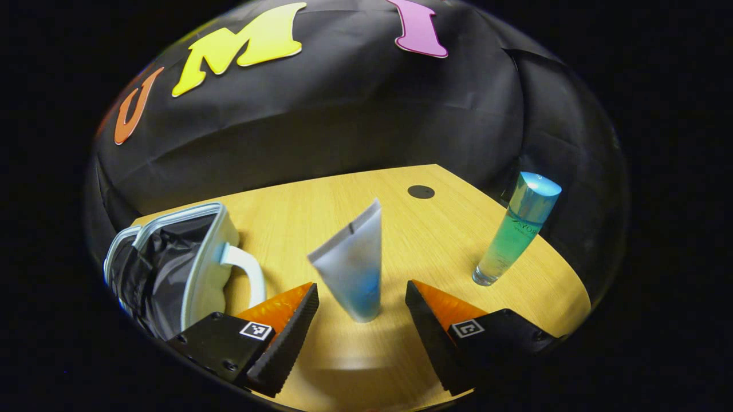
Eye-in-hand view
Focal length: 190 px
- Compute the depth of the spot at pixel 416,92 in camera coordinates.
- 35.7 centimetres
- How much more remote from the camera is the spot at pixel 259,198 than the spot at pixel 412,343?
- 24.0 centimetres
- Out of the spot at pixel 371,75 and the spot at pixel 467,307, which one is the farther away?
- The spot at pixel 371,75
